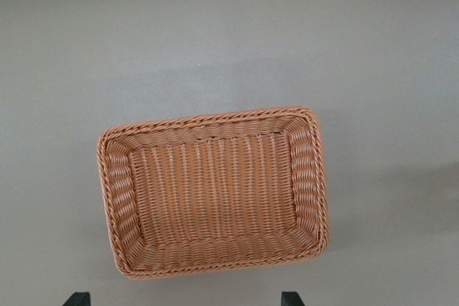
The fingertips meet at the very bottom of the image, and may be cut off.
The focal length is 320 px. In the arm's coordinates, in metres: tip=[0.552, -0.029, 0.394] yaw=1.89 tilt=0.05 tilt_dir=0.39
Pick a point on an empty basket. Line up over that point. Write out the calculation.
Empty basket: pixel (213, 120)
Where the gripper would land: (200, 183)
Gap right in the image ≈ 0.023 m
Gap up in the image ≈ 0.103 m
Image right, in the arm's axes = (cos(yaw), sin(yaw)) = (cos(1.89), sin(1.89)) = (-0.314, 0.949)
Image up, in the arm's axes = (-sin(yaw), cos(yaw)) = (-0.949, -0.314)
Move = gap right × image right + gap up × image up = 0.023 × (-0.314, 0.949) + 0.103 × (-0.949, -0.314) = (-0.105, -0.011) m
Goal = tip + move = (0.552, -0.029) + (-0.105, -0.011) = (0.447, -0.040) m
Length of the move = √((-0.105)² + (-0.011)²) = 0.106 m
Lined up before the move (within 0.02 m)? 0.106 ≥ 0.02, so no
